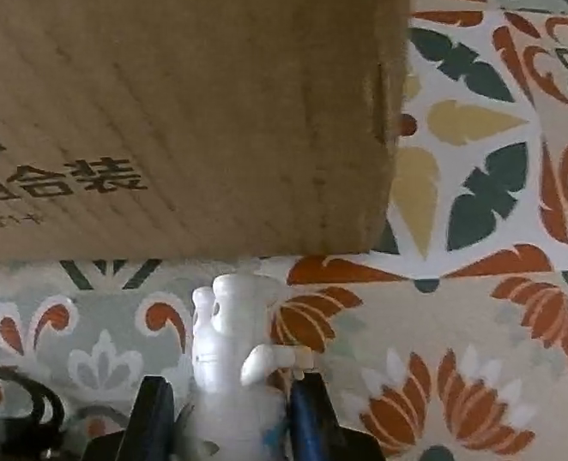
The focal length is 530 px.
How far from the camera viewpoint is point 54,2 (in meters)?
0.055

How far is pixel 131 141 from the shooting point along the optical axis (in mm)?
86

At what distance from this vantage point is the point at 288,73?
0.070 m

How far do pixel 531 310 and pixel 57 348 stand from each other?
137 millimetres

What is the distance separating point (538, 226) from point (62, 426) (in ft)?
0.487

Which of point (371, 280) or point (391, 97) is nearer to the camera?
point (391, 97)

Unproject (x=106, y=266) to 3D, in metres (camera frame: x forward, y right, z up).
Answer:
(0.153, -0.053, -0.011)

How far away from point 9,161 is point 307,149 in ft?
0.182

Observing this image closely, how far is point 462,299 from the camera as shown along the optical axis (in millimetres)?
137

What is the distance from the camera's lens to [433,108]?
0.161m

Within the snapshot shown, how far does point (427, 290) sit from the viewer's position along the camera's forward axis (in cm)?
14.0

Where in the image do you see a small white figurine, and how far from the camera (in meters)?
[232, 398], 0.106 meters

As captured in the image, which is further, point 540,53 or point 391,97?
point 540,53

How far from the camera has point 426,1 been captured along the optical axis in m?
0.180

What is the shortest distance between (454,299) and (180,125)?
0.091 m

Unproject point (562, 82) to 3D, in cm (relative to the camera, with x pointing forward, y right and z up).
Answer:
(16.0, 9.7, 5.2)

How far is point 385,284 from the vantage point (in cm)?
14.2

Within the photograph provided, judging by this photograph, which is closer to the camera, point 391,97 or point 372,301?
point 391,97
